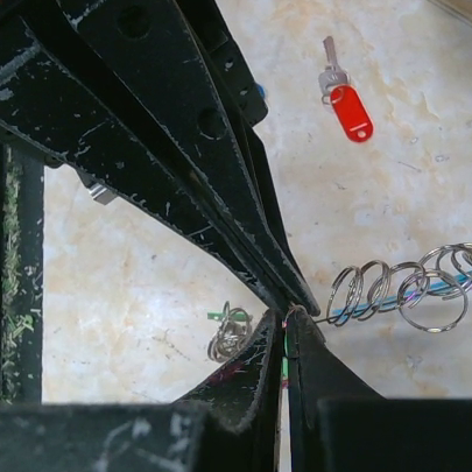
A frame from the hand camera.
The actual length of the red tag at (349, 107) is close to 5 centimeters.
